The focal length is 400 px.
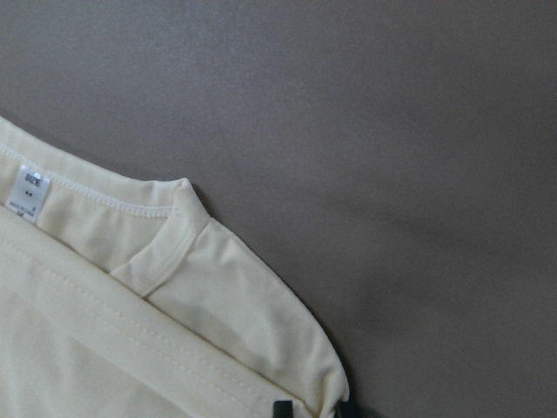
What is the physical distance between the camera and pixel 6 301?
202 millimetres

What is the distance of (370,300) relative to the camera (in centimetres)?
16.0

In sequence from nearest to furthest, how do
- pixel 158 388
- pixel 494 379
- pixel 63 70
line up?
pixel 494 379, pixel 158 388, pixel 63 70

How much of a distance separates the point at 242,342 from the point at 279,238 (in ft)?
0.154

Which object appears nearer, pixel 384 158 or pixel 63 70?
pixel 384 158

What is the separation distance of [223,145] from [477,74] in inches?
4.12

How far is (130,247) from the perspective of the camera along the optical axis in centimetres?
18.4

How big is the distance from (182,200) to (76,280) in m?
0.066

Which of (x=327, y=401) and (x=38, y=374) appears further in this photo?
(x=38, y=374)

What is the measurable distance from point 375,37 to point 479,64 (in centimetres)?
4.0

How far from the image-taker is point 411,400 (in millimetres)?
155

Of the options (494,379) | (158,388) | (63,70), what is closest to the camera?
(494,379)

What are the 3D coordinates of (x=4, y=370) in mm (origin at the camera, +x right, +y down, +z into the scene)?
(-139, 82, 202)

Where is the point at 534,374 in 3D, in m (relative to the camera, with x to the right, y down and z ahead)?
(0.092, 0.060, 0.145)

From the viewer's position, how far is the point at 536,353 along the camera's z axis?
5.70 inches

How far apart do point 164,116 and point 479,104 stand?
13.1 centimetres

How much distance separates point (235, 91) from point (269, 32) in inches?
1.12

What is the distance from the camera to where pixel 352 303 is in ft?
0.529

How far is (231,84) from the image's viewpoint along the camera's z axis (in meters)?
0.176

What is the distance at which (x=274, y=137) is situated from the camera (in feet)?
0.559

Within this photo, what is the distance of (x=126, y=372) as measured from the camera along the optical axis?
0.184 metres

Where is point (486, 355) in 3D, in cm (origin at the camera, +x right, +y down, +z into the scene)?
(7.7, 5.5, 14.9)
